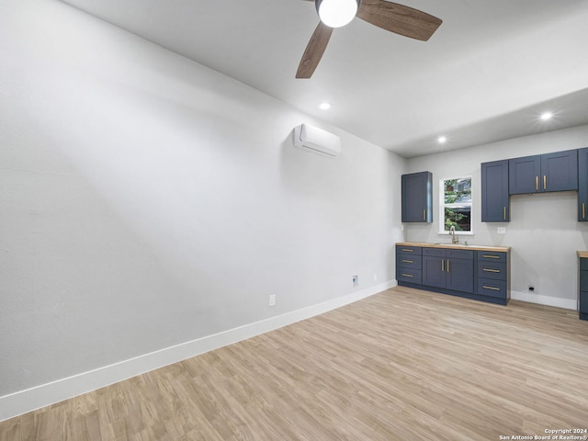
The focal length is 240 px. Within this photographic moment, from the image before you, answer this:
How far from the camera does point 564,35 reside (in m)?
1.94

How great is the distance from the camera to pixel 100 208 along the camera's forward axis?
1881 mm

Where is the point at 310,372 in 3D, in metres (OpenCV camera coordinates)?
(0.14, 1.29, 2.06)

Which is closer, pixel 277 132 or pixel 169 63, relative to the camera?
pixel 169 63

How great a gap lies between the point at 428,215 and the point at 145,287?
16.3 ft

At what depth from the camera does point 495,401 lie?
1.71 metres

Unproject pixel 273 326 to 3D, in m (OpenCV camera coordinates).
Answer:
(-0.25, 1.28, 2.92)

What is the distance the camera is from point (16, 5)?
1.60m

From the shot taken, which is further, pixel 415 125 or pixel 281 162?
pixel 415 125

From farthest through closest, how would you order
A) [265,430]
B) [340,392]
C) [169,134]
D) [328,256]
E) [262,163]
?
1. [328,256]
2. [262,163]
3. [169,134]
4. [340,392]
5. [265,430]

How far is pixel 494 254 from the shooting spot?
153 inches

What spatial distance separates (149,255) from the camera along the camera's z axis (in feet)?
6.85

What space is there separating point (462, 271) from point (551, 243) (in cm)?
135

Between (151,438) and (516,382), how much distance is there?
104 inches

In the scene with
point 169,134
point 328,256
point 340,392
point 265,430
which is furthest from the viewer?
point 328,256

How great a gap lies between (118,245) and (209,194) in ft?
2.92

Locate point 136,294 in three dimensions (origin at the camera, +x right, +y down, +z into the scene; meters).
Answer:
(-1.31, 0.62, 2.02)

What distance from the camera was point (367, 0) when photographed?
1.42 metres

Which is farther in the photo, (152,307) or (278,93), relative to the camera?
(278,93)

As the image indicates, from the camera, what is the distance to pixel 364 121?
3639 mm

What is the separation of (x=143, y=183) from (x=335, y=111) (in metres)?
2.53

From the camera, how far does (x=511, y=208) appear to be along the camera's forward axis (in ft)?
13.9

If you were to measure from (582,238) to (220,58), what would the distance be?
550 centimetres
